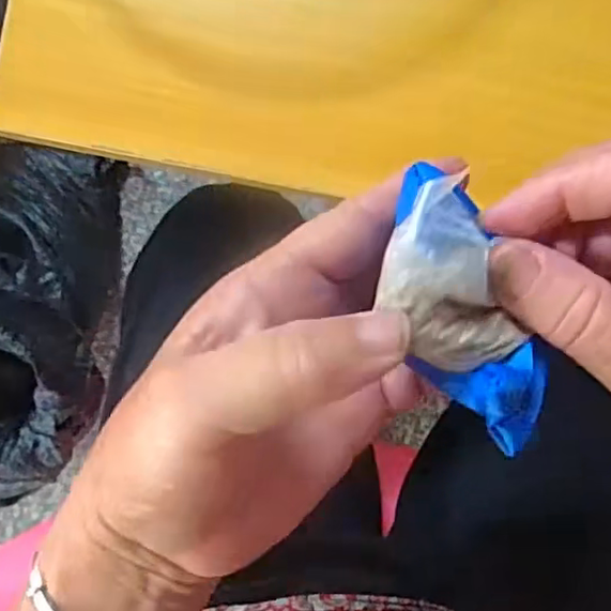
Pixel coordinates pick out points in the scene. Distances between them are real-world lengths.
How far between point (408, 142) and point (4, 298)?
38.8 centimetres

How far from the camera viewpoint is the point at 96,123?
1.028 feet

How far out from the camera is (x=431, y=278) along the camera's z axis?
0.175 m

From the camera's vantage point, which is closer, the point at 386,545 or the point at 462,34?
the point at 462,34

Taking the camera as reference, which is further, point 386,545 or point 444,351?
point 386,545

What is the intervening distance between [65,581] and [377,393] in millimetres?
111

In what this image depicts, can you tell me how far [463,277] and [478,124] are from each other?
0.475 feet

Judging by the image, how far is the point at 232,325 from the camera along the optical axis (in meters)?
0.189

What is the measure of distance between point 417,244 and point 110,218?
27.09 inches

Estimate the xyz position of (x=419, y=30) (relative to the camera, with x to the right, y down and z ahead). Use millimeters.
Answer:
(51, -121, 298)

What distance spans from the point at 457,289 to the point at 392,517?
0.327 metres

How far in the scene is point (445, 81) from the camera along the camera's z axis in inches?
11.79

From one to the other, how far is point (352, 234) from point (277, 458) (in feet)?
0.235

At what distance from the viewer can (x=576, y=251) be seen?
0.216 metres

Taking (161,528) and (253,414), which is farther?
(161,528)

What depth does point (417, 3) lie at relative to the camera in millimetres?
298

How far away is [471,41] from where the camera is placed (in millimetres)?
294

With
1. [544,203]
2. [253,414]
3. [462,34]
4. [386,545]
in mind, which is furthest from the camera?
[386,545]

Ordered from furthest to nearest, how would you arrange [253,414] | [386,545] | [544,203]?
1. [386,545]
2. [544,203]
3. [253,414]

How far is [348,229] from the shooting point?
202mm

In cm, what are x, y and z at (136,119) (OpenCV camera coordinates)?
(-7.7, -8.5, 31.6)

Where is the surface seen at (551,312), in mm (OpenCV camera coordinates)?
(67, 2, 179)

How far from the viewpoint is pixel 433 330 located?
6.94 inches
